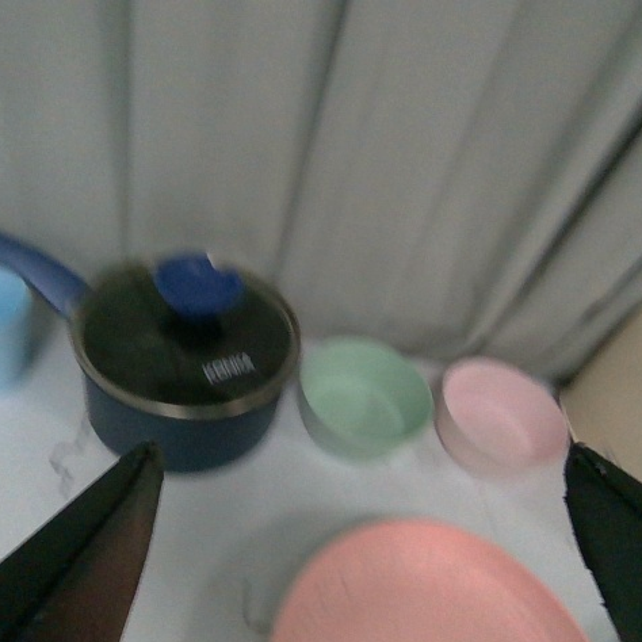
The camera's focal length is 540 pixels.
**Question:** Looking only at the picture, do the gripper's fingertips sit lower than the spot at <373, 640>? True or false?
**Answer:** False

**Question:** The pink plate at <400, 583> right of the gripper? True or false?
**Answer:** True

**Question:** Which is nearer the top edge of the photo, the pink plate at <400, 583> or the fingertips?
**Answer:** The fingertips

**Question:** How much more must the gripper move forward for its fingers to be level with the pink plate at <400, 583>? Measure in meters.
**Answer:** 0.16 meters

